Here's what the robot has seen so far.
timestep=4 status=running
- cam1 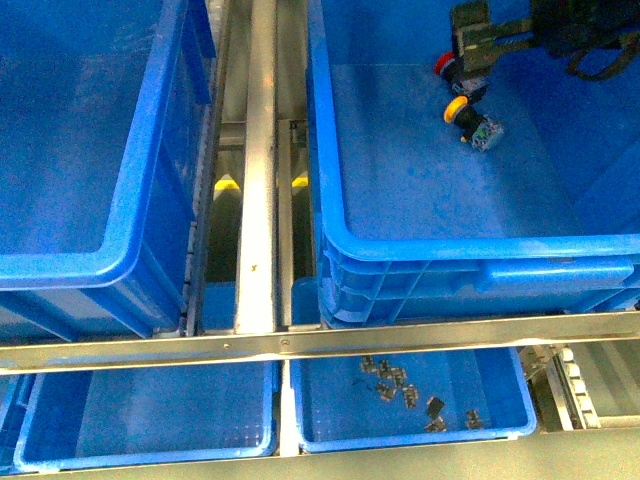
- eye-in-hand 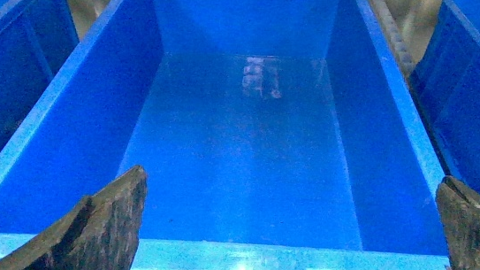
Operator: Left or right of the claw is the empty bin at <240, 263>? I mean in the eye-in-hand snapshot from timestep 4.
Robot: left
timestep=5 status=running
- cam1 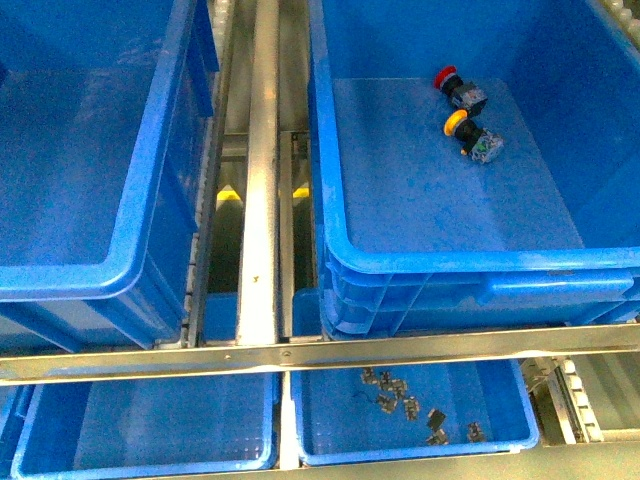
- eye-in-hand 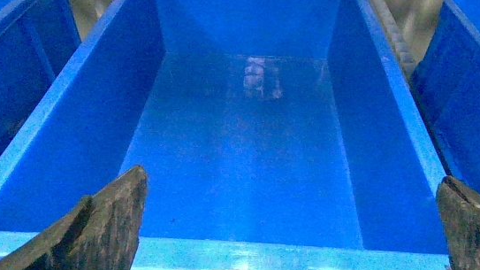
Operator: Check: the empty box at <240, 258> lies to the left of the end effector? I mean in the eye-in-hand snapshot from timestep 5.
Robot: yes
